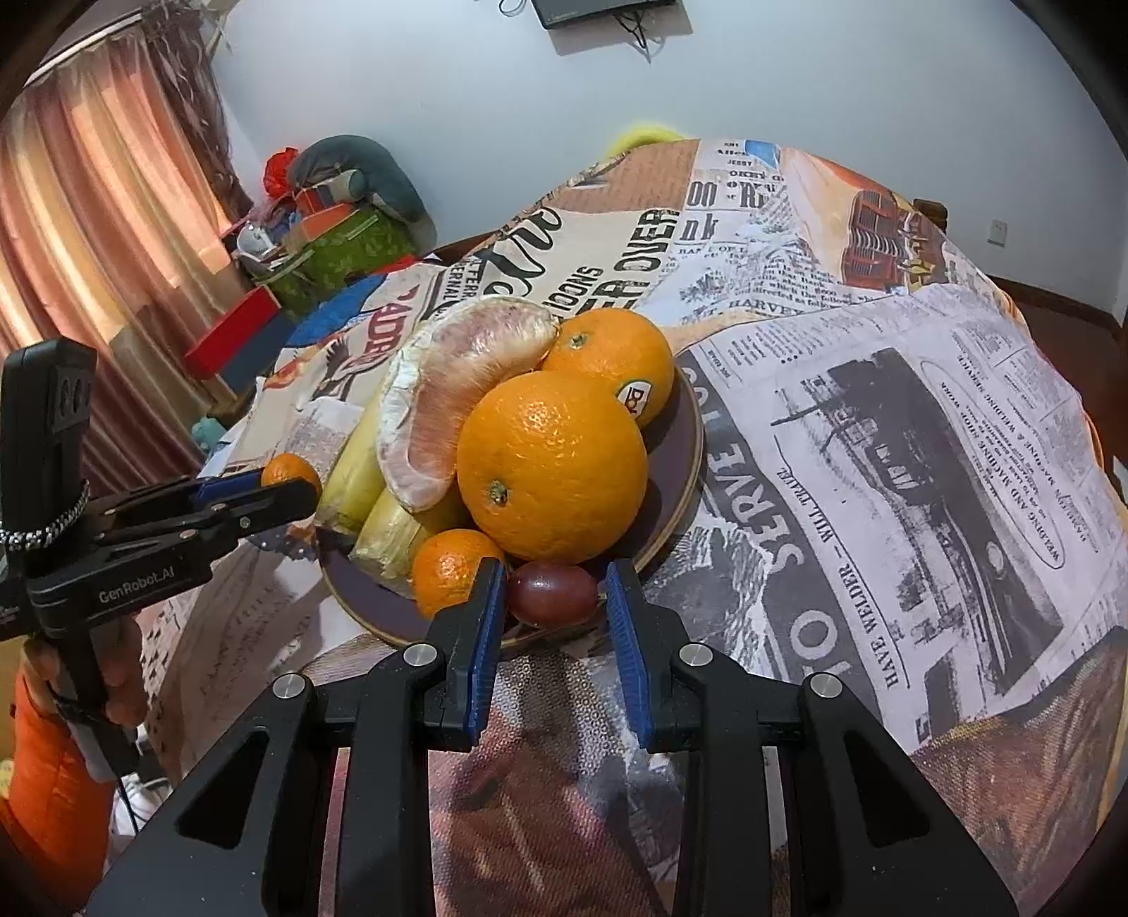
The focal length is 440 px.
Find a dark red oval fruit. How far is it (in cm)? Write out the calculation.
Location: (550, 593)
Endpoints: (552, 563), (552, 627)
Size in pixels = 627 - 563 = 64 px
True size ≈ 1.9 cm
Depth = focal length * true size / size in pixels = 440 * 1.9 / 64 = 13.1 cm
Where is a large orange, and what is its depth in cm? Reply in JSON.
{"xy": [550, 453], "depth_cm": 12.5}
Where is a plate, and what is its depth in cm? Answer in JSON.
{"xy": [675, 434], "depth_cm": 17.5}
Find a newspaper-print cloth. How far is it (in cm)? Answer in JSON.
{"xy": [902, 520], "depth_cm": 12.2}
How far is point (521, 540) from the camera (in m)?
0.135
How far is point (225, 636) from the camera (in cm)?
18.0
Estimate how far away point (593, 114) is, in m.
1.013
